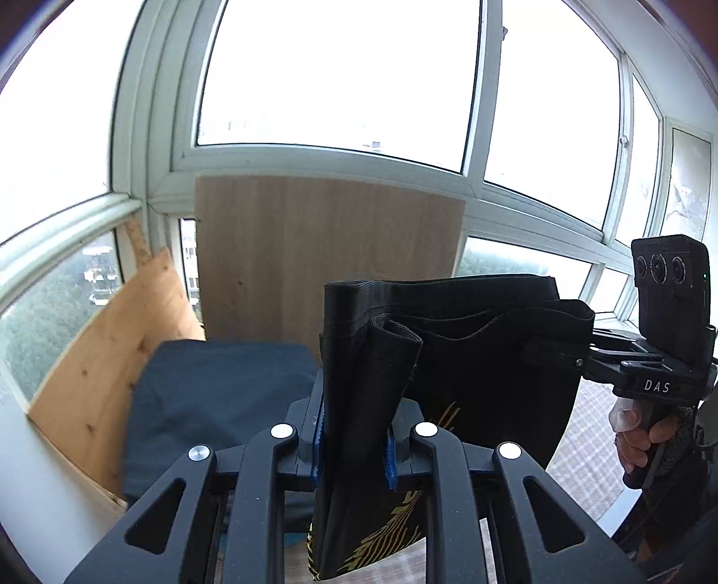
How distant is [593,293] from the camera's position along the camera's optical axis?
1.09m

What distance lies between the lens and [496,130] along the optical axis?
579 millimetres

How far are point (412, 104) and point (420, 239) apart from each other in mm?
311

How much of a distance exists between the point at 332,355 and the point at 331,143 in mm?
530

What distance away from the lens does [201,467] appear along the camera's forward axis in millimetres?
61

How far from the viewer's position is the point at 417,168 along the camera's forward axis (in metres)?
0.53

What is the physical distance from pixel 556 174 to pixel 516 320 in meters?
0.96

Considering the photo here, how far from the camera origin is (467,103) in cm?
49.2

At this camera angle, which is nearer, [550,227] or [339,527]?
[339,527]

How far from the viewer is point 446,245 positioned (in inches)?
23.69

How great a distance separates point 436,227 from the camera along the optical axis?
57.6cm

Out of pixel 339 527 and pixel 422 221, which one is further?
pixel 422 221

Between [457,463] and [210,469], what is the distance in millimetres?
72

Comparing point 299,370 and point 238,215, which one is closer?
point 299,370

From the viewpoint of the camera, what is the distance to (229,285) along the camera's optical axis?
49.3cm

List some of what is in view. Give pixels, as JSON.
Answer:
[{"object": "black garment", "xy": [471, 360]}, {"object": "orange plywood sheet", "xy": [112, 360]}, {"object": "white-framed windows", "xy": [337, 72]}]

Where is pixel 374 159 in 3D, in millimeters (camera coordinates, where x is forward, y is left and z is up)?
(495, -39, 289)

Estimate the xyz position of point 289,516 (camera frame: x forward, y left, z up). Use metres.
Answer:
(0.206, 0.065, -0.206)
